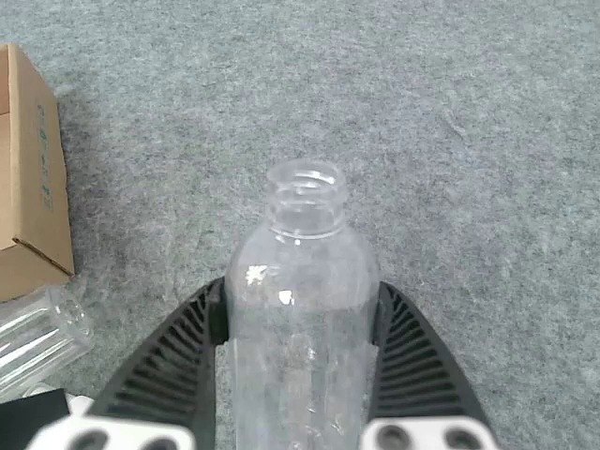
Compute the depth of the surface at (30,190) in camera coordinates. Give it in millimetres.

about 217 mm

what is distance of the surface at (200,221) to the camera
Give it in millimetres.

about 254 mm

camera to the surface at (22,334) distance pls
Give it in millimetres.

about 229 mm

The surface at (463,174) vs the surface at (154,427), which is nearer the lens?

the surface at (154,427)

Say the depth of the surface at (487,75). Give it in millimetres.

about 294 mm

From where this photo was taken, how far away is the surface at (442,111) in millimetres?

about 283 mm

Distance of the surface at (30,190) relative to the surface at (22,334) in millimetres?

about 78 mm

